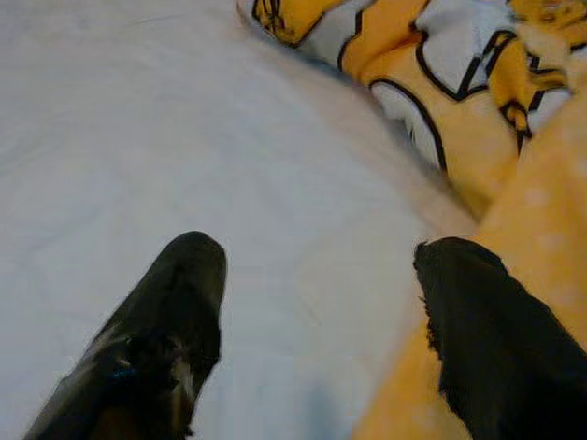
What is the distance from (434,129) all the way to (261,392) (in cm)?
20.2

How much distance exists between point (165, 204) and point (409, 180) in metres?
0.190

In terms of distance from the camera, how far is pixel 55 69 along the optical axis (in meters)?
0.463

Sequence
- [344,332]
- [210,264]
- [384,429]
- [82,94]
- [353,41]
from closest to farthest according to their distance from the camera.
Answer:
[210,264], [384,429], [344,332], [353,41], [82,94]

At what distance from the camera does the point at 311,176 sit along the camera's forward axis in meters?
0.308

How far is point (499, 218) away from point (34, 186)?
1.163 ft

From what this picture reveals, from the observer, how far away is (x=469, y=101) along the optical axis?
0.839ft

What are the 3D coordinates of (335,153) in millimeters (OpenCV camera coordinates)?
(35, -56, 324)

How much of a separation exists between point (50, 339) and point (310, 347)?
0.161m

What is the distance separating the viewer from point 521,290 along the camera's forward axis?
7.5cm

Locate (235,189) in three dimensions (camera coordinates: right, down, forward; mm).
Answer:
(-47, -25, 304)

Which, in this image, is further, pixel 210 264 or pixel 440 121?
pixel 440 121

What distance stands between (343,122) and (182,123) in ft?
0.510

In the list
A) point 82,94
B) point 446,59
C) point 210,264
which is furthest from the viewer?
point 82,94

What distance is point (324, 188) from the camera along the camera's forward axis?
11.71 inches

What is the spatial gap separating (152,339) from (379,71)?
1.001 ft

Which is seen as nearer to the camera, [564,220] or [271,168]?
[564,220]

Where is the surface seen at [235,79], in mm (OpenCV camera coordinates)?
(-65, -155, 418)

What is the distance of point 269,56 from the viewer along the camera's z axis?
1.466ft

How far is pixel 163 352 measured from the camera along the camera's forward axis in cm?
6.4

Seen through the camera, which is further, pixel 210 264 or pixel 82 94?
pixel 82 94

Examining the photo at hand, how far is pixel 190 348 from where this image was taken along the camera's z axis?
0.228 ft

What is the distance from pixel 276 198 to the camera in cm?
29.4
